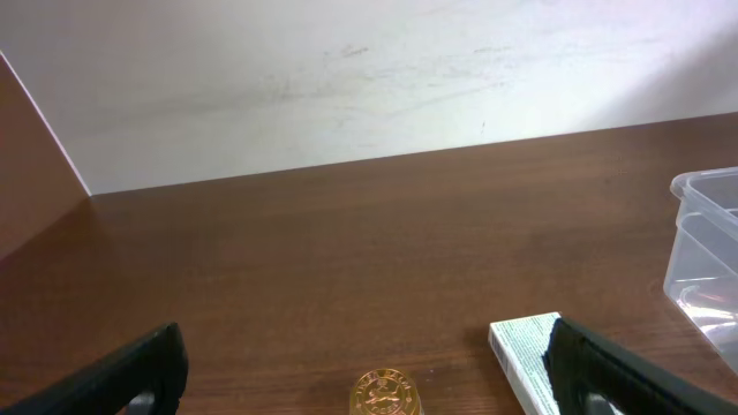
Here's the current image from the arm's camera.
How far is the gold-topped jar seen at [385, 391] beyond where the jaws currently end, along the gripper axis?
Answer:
Around 7.0 cm to go.
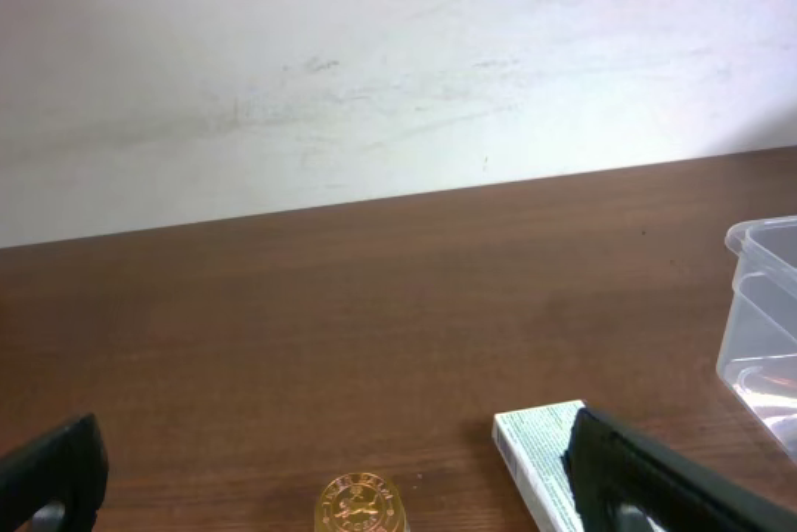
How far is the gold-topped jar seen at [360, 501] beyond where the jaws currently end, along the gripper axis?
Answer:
Around 7.0 cm to go.
